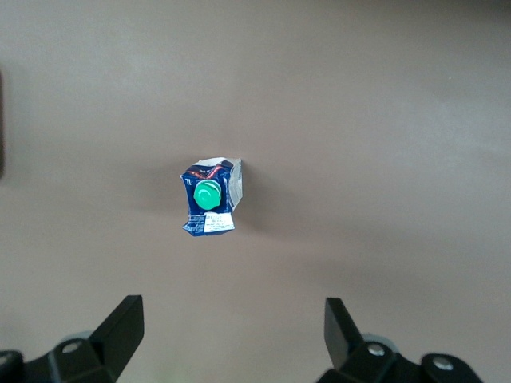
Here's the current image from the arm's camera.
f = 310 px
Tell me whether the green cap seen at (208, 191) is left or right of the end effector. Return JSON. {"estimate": "left"}
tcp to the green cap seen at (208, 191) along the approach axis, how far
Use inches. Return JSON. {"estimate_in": 7.8}
